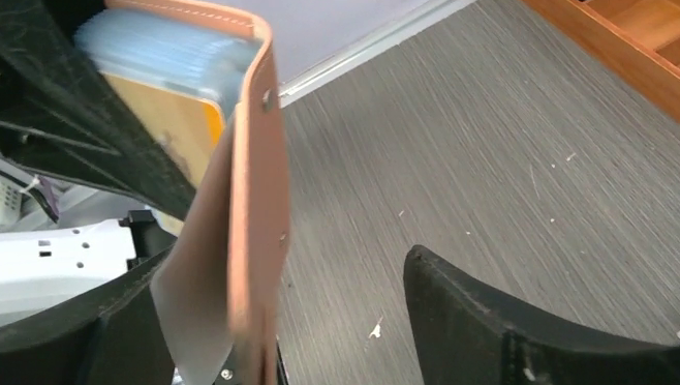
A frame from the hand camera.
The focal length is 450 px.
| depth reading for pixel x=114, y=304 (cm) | 9 |
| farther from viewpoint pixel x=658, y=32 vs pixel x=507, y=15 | pixel x=507, y=15 |
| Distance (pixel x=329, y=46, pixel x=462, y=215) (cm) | 34 |
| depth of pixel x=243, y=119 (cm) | 10 |
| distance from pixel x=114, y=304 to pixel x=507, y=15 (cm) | 56 |
